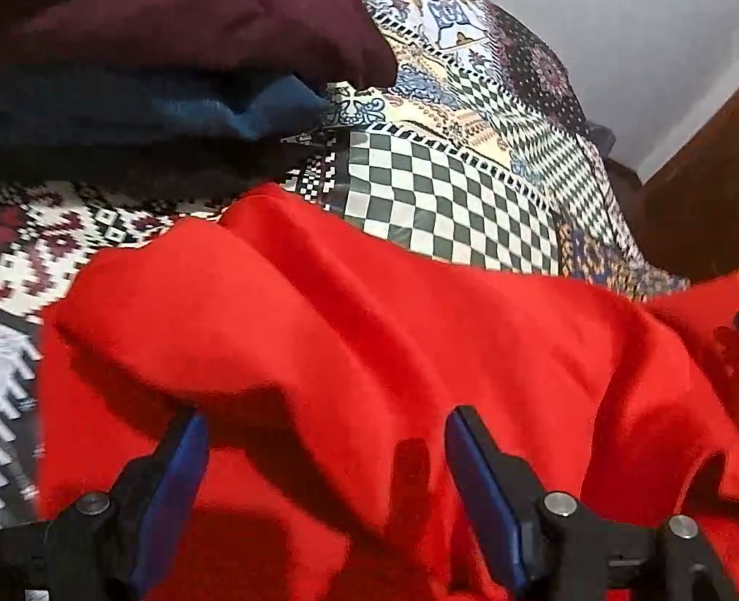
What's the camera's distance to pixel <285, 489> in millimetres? ~143 mm.
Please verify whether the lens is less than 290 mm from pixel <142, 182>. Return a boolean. True
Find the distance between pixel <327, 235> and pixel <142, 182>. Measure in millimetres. ~111 mm.
